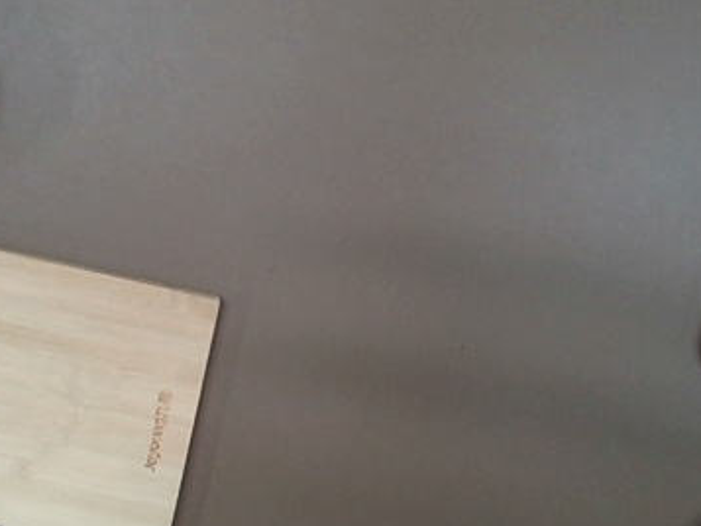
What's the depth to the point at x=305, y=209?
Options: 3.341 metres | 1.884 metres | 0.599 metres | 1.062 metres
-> 0.599 metres
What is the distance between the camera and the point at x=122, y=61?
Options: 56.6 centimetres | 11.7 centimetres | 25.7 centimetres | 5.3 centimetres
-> 56.6 centimetres
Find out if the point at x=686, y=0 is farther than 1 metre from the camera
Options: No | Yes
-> No
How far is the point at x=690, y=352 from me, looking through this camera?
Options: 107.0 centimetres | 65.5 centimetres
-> 65.5 centimetres
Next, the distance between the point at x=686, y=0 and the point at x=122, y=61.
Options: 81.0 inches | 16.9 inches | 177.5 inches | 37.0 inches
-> 16.9 inches
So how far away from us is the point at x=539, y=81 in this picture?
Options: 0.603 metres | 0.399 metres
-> 0.603 metres
